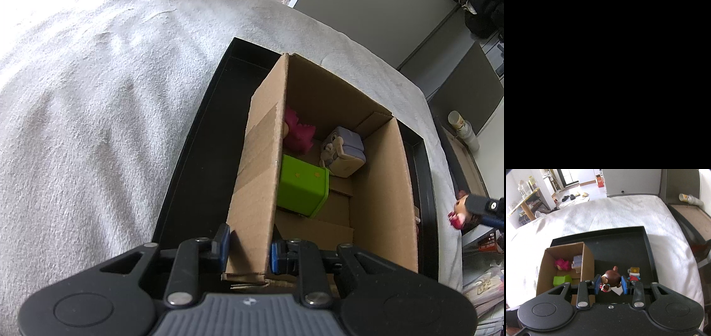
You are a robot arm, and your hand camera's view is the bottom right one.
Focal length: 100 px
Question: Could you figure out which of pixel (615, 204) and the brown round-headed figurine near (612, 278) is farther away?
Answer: pixel (615, 204)

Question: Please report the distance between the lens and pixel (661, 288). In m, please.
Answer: 0.076 metres

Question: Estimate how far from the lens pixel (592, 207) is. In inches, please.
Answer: 20.3 inches

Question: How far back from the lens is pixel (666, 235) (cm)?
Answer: 33.1 centimetres

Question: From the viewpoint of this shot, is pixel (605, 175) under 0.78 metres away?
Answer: no

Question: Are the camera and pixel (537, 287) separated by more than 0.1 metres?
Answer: yes

